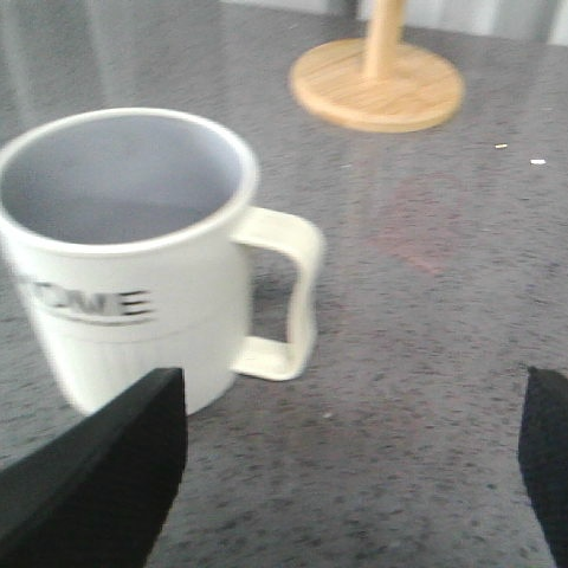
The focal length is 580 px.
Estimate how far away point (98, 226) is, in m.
0.239
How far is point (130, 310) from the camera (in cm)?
18.1
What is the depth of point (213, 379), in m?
0.230
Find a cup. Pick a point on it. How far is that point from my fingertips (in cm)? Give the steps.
Where the fingertips would meet: at (369, 430), depth ≈ 11.7 cm
Cup: at (133, 255), depth ≈ 16.5 cm
Ahead = object depth - fingertip depth = 16.5 - 11.7 = 4.8 cm
Right of the fingertips ≈ -6.6 cm
Down from the fingertips ≈ -3.6 cm
Distance = √(ahead² + right² + down²) = √(4.8² + (-6.6)² + (-3.6)²) = 8.9 cm
